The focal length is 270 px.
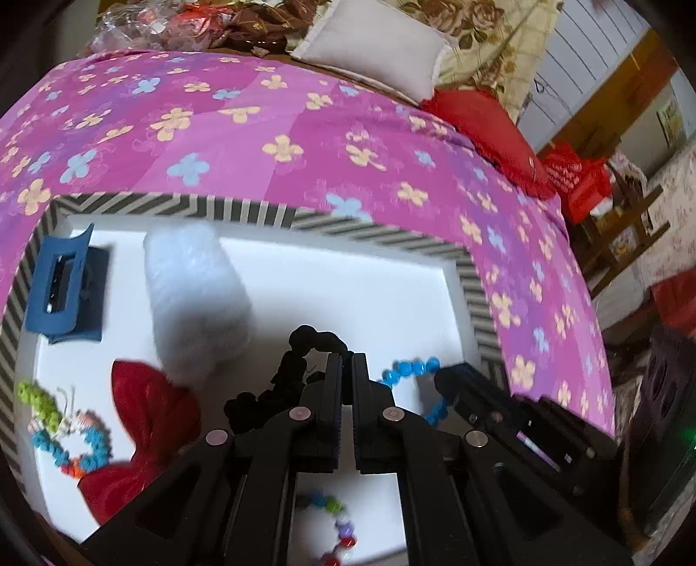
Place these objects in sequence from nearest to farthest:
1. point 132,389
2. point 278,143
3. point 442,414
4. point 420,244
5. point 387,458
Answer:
point 387,458 → point 132,389 → point 442,414 → point 420,244 → point 278,143

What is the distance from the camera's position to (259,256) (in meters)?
0.17

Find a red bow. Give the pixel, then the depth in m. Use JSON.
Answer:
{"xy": [148, 414], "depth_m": 0.089}

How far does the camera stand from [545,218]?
0.51 meters

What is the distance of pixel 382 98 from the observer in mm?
404

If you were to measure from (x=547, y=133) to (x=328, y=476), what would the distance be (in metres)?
1.40

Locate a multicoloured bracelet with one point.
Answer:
[70, 436]

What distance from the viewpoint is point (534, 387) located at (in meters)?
0.23

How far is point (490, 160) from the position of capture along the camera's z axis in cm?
48.3

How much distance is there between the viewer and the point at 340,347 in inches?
5.09

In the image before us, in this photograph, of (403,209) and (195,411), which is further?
(403,209)

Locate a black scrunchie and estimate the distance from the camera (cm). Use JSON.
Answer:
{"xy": [300, 348], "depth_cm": 13.0}

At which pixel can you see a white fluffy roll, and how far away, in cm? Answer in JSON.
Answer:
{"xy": [196, 296], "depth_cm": 10.3}

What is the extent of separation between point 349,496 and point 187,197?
196 millimetres

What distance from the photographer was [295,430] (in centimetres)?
7.0

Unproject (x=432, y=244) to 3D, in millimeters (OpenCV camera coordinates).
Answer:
(66, -37, 200)

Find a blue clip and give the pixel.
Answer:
[61,285]

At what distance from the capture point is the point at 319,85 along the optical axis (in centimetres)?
33.3

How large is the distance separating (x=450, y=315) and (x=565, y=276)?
0.40m

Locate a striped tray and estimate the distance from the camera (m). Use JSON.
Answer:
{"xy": [174, 204], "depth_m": 0.129}

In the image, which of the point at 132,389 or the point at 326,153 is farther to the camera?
the point at 326,153

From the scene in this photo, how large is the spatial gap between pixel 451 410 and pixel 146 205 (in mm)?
245

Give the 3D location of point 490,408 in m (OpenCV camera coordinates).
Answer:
(0.074, 0.060, 0.115)
